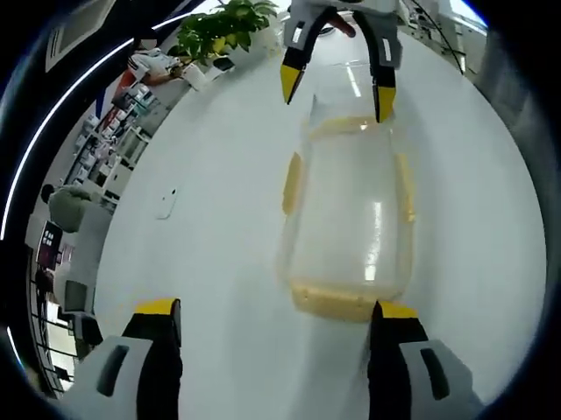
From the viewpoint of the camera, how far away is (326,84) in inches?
9.85

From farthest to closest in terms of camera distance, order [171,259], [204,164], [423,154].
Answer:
[204,164] > [171,259] > [423,154]

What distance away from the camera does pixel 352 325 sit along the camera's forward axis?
11.6cm

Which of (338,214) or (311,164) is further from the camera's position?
(311,164)

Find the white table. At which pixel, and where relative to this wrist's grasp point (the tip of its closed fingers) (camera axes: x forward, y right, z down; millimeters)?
(202,262), offset (87, -90, 6)

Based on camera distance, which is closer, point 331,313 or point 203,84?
point 331,313

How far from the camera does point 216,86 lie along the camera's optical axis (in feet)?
1.84

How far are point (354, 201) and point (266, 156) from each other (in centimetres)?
13.1

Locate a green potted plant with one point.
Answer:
(223, 26)

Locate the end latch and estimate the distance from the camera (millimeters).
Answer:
[337,302], 127 millimeters

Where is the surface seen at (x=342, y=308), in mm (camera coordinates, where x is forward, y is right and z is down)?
(124, 50, 70)

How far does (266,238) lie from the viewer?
0.18 metres

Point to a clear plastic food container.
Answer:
[351,219]

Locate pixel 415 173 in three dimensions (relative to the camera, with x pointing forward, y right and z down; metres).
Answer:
(0.136, 0.130, -0.041)

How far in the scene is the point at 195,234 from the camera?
9.33 inches

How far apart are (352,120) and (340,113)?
2.6cm

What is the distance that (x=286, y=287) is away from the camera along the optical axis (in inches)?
6.03

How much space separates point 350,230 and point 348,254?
0.067 ft

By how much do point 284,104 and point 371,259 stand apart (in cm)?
27.1

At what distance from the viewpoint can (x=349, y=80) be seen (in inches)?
9.06

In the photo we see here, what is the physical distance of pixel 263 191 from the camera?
21.0 cm
